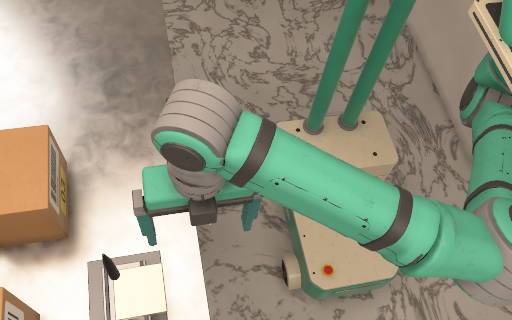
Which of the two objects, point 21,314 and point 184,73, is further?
point 184,73

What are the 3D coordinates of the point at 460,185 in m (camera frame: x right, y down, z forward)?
(0.956, 0.119, 2.274)

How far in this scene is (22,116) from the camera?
125.3cm

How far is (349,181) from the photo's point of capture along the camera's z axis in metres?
0.477

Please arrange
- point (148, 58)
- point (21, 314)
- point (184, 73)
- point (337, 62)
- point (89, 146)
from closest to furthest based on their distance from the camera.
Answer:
point (21, 314)
point (89, 146)
point (148, 58)
point (337, 62)
point (184, 73)

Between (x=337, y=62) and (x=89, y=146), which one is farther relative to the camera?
(x=337, y=62)

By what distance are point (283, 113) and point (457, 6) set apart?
0.958m

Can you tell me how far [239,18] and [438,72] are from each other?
3.586ft

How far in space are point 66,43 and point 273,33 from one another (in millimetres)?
1443

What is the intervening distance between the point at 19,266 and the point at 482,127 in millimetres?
974

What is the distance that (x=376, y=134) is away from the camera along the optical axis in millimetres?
1859

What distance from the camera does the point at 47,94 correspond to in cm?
129.3

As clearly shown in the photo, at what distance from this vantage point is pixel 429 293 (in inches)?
78.92

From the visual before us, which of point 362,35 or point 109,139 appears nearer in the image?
point 109,139

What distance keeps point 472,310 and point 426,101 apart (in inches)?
41.35

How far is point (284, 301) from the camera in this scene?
1932 millimetres

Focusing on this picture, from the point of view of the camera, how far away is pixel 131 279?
103.3 centimetres

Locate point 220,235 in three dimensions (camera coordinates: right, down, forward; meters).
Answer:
(-0.149, 0.317, 2.041)

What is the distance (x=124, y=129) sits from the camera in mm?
1263

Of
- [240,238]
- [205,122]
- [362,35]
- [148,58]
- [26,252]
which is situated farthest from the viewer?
[362,35]

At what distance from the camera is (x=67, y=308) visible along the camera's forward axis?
1034 mm

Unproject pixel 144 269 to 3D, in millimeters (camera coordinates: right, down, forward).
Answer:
(-240, 236, 1046)

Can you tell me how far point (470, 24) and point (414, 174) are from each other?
72.7cm
